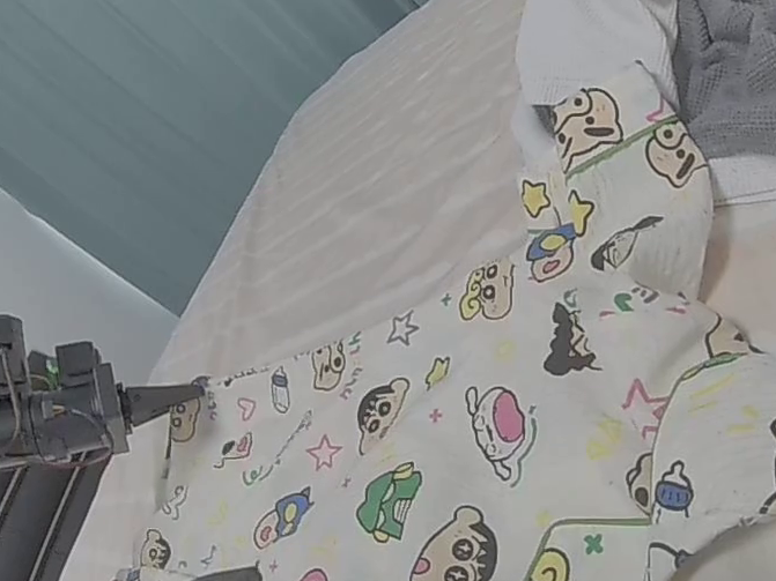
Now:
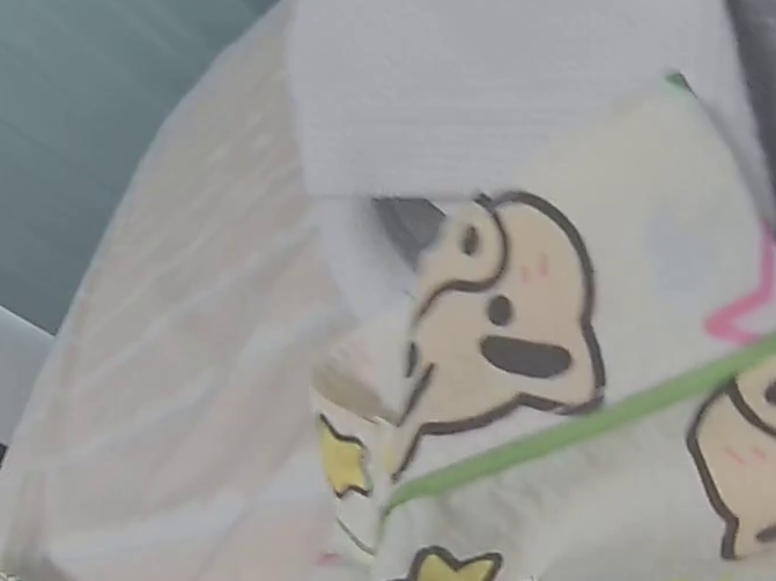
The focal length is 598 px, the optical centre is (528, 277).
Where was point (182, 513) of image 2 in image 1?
[405, 286]
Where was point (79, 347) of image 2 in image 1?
[256, 257]
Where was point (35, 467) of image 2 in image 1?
[229, 328]
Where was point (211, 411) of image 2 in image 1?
[420, 242]
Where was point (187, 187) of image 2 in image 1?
[353, 151]
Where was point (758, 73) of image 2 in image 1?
[680, 64]
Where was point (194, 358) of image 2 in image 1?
[399, 227]
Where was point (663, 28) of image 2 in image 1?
[651, 50]
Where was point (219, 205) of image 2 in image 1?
[394, 155]
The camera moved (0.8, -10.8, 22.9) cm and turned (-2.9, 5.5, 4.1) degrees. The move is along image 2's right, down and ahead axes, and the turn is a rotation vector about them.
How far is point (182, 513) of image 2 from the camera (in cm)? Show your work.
Same point in image 1: (405, 286)
Lens distortion: too large to triangulate
Depth ≈ 22.2 cm
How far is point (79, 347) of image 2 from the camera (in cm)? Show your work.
Same point in image 1: (256, 257)
Lens distortion: too large to triangulate
Depth ≈ 53.2 cm
